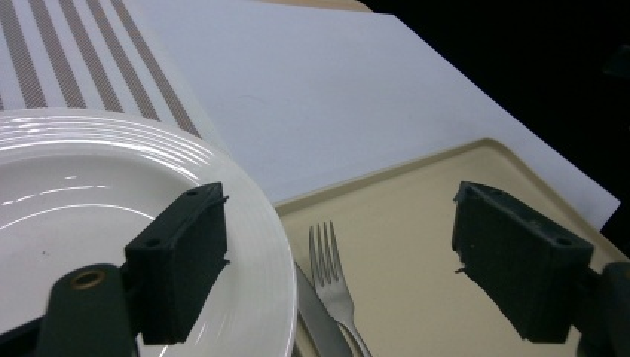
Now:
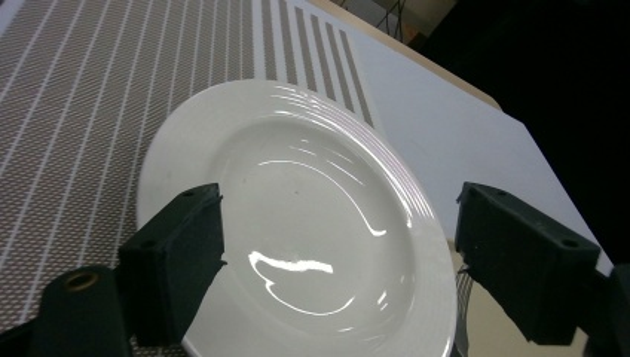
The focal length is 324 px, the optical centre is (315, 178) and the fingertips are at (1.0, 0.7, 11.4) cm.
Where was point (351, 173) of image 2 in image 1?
[144, 191]
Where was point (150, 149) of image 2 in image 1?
out of view
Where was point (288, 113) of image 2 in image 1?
out of view
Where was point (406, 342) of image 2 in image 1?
out of view
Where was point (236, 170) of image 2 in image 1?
out of view
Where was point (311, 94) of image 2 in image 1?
[35, 115]
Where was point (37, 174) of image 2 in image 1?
out of view
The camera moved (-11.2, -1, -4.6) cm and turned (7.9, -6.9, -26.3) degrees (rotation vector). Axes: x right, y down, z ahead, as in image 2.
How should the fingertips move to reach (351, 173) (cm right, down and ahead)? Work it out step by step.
Same point in image 1: (144, 191)
Lens distortion: small
Without the rotation = (144, 191) rotated by (-7.9, 6.9, 26.3) degrees = (191, 168)
Parallax in x = 191 − 351 = -160 px
Pixels from centre = 191 − 315 = -124 px
Depth = (focal length × move right − pixels from centre × move ahead) / parallax = (324 × (-11.2) − (-124) × (-4.6)) / (-160) = (-3628.8 − 570.4) / (-160) = -4199.2 / (-160) = 26.2 cm
Right of the camera = (x − centre x) × depth / focal length = (351 − 315) × 26.2 / 324 = 2.9 cm
Down from the camera = (y − centre y) × depth / focal length = (173 − 178) × 26.2 / 324 = -0.4 cm
From the fingertips = (right, down, depth) − fingertips = (2.9, -0.4, 26.2) − (1.0, 0.7, 11.4) = (1.9, -1.1, 14.8) cm
Between the fingers? no
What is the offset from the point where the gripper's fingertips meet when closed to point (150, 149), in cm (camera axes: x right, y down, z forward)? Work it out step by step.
Same point in image 1: out of view, so can't triangulate
Depth ≈ 15.2 cm
Right of the camera = (x − centre x) × depth / focal length = (150 − 315) × 15.2 / 324 = -7.7 cm
Down from the camera = (y − centre y) × depth / focal length = (149 − 178) × 15.2 / 324 = -1.4 cm
From the fingertips = (right, down, depth) − fingertips = (-7.7, -1.4, 15.2) − (1.0, 0.7, 11.4) = (-8.7, -2.1, 3.8) cm
Between the fingers? no
